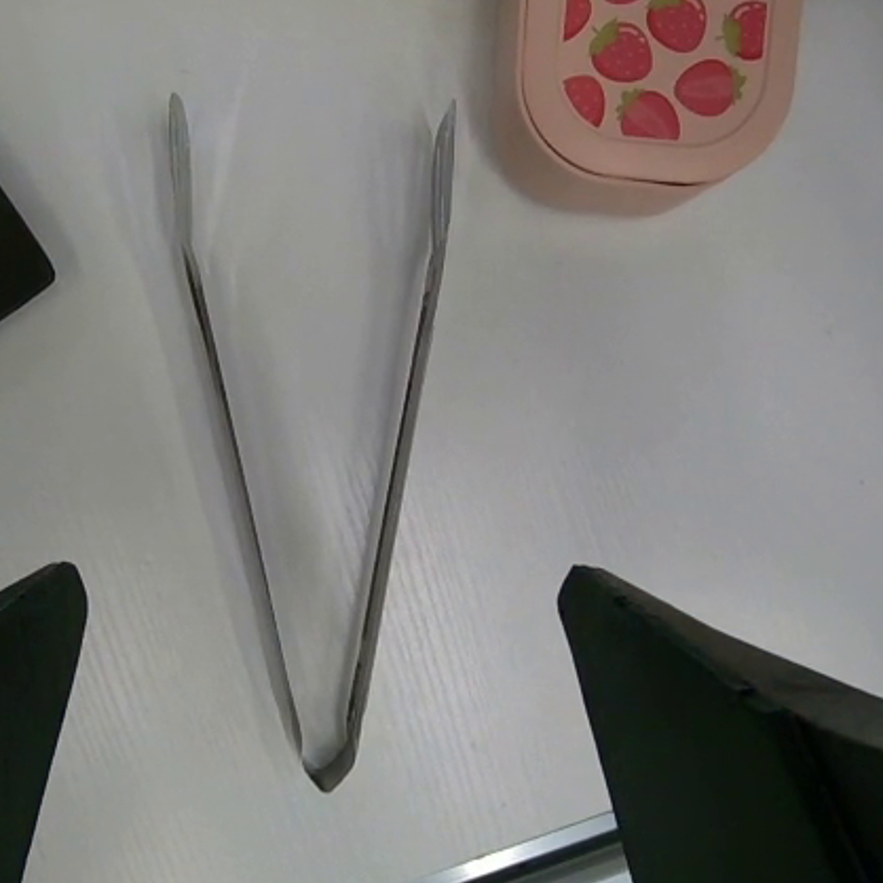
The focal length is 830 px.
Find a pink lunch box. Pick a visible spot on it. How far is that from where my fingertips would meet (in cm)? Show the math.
Where the fingertips would meet: at (328, 592), depth ≈ 14.9 cm
Pink lunch box: at (647, 81), depth ≈ 30.5 cm
Forward = object depth - fingertip depth = 30.5 - 14.9 = 15.6 cm
Right of the fingertips ≈ 11.7 cm
Down from the fingertips ≈ -17.0 cm
Total distance = sqrt(forward^2 + right^2 + down^2) = sqrt(15.6^2 + 11.7^2 + (-17.0)^2) = 25.9 cm
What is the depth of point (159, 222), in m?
0.334
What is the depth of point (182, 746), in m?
0.334
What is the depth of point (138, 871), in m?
0.332
